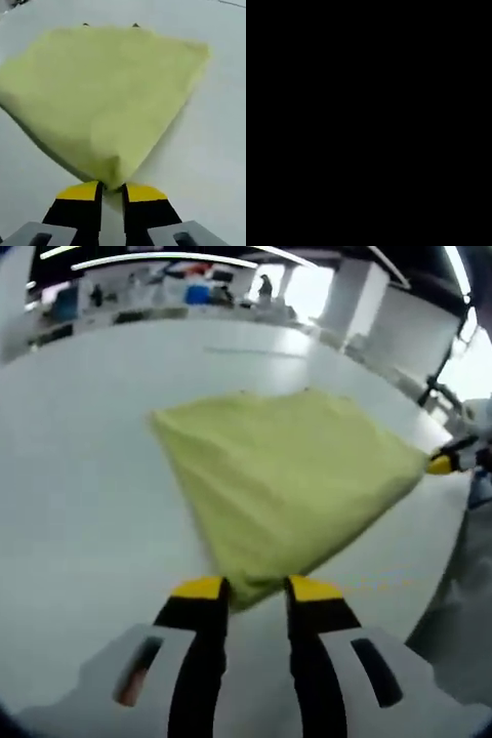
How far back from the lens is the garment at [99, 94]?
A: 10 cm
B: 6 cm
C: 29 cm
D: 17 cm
D: 17 cm
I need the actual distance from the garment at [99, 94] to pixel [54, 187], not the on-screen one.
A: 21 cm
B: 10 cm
B: 10 cm
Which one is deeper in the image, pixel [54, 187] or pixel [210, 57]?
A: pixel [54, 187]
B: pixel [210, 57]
B: pixel [210, 57]
